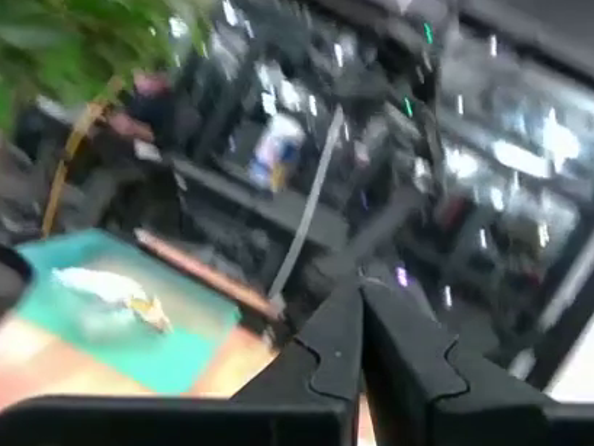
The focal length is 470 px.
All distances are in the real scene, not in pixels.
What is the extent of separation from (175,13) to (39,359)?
384 mm

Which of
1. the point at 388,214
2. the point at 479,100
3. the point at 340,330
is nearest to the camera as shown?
the point at 340,330

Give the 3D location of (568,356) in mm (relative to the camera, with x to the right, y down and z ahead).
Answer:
(424, 208, 727)

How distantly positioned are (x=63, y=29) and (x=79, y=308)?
1.110ft

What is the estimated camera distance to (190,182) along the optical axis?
1196 millimetres

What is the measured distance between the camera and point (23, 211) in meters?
2.979

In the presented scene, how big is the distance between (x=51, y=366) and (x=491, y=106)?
335.5 cm

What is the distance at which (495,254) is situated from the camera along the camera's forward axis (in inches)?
134.96

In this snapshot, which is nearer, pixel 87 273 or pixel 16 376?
pixel 16 376

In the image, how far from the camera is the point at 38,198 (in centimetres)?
324.1

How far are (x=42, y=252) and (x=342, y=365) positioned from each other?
0.625 meters

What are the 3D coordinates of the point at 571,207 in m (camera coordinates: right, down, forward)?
(1.939, -0.113, 3.286)

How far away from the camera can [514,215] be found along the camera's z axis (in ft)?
11.022

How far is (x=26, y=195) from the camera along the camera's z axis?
3.236 meters

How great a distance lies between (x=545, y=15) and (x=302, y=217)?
1.665 m

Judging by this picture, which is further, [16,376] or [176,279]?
[176,279]

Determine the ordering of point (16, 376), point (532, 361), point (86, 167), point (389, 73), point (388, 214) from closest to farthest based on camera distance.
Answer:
point (16, 376) < point (389, 73) < point (532, 361) < point (388, 214) < point (86, 167)

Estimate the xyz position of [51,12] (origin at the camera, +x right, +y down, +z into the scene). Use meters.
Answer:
(-0.158, -0.135, 0.299)

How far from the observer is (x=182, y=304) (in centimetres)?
71.6

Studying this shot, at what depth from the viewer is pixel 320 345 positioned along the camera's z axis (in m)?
0.071

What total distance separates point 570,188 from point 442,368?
3.730 metres

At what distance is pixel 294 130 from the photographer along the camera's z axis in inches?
57.89

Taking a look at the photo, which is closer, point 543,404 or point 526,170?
point 543,404
